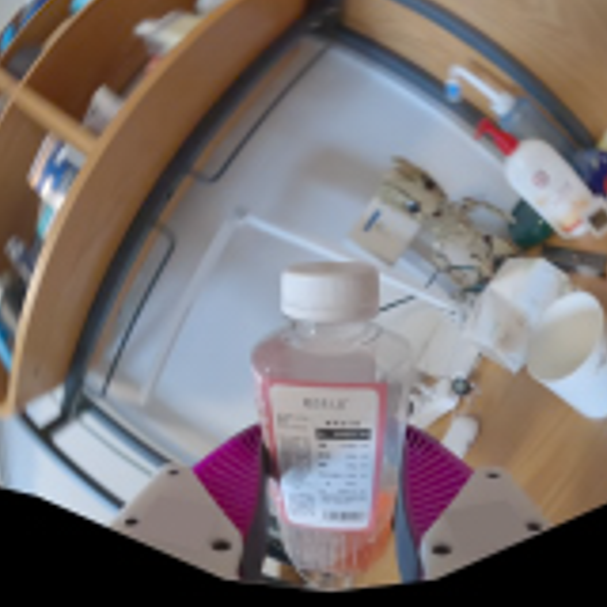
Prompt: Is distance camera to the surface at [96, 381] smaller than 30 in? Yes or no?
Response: yes

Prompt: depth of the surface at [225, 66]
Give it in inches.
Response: 13.2 in

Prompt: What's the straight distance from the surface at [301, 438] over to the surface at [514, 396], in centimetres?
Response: 30.2 cm

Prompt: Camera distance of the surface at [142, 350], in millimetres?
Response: 548 mm

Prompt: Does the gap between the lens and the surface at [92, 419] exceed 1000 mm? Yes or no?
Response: no

